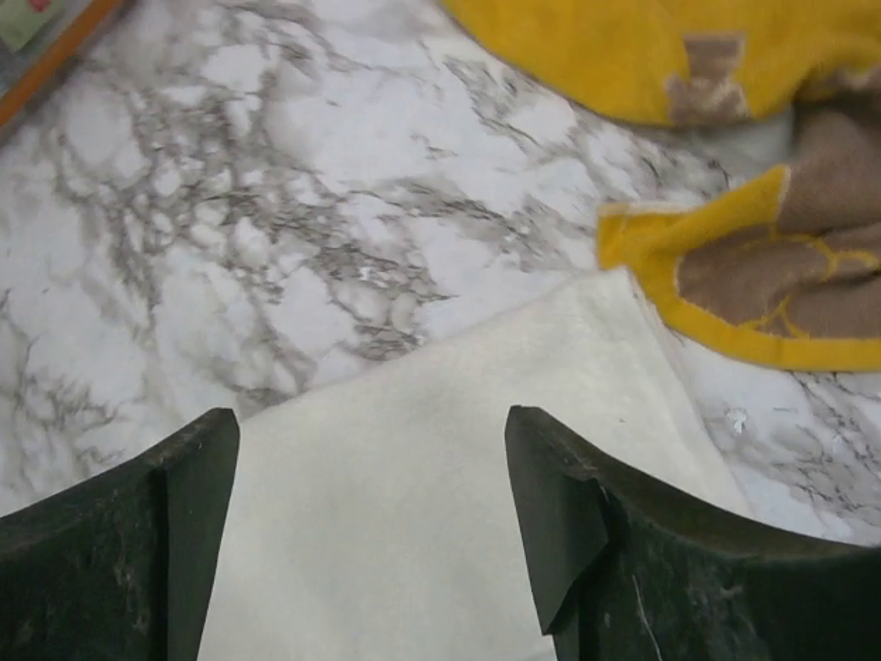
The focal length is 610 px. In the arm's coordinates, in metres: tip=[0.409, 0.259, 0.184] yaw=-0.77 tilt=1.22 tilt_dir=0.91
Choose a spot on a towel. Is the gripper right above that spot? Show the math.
Towel: at (825, 271)
Spot straight below the gripper: (484, 483)
Offset right in the image ≈ 0.163 m
Offset up in the image ≈ 0.085 m
Image right, in the arm's axes = (cos(yaw), sin(yaw)) = (cos(-0.77), sin(-0.77)) = (0.718, -0.696)
Image up, in the arm's axes = (-sin(yaw), cos(yaw)) = (0.696, 0.718)
Move = offset right × image right + offset up × image up = 0.163 × (0.718, -0.696) + 0.085 × (0.696, 0.718) = (0.176, -0.052) m
Target = tip + move = (0.409, 0.259) + (0.176, -0.052) = (0.585, 0.207) m
Distance to move = √(0.176² + (-0.052)²) = 0.184 m
Lined up (within 0.02 m)? 0.184 ≥ 0.02, so no
